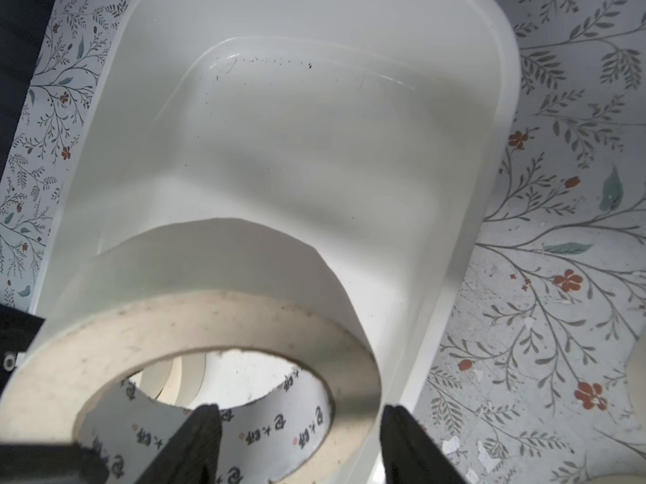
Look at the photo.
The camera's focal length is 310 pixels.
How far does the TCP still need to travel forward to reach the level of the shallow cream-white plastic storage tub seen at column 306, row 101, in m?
0.275 m
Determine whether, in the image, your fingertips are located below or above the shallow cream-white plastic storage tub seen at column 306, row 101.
below
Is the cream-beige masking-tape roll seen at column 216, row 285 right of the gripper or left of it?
left
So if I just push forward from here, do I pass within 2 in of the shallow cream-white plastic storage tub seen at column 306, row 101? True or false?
false
